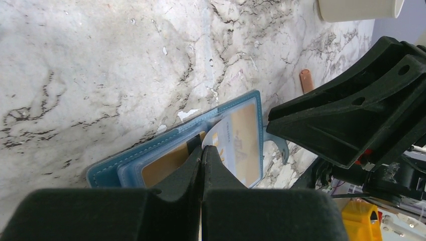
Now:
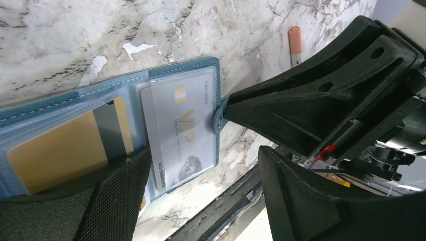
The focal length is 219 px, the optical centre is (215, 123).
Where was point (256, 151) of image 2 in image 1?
[282, 183]
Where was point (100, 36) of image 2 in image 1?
[163, 111]
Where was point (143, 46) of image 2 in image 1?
[191, 111]
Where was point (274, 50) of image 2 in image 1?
[289, 92]
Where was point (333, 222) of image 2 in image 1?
on the gripper
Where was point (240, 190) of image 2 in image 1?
hidden
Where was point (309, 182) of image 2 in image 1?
on the gripper
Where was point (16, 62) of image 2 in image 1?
[111, 141]
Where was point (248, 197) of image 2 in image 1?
hidden
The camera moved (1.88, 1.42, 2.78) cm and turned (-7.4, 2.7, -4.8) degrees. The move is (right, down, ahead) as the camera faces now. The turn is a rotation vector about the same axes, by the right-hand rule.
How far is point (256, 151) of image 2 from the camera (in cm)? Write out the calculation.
In image 1: (282, 183)
Lens distortion: small
With the camera's turn undone = (282, 183) rotated by (7.4, -2.7, 4.8) degrees = (265, 158)
Shift in x = 265 - 256 = 9 px, too small to triangulate
Depth: about 29.0 cm
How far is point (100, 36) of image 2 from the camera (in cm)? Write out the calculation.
In image 1: (163, 111)
Lens distortion: small
With the camera's turn undone = (163, 111) rotated by (7.4, -2.7, 4.8) degrees = (153, 77)
Shift in x = 153 - 100 = 53 px
Pixels from centre = 153 - 215 = -62 px
Depth = (focal length * move right - pixels from centre * move ahead) / shift = (219 * 1.88 - (-62) * 2.78) / 53 = (411.72 - (-172.36)) / 53 = 584.08 / 53 = 11.0 cm
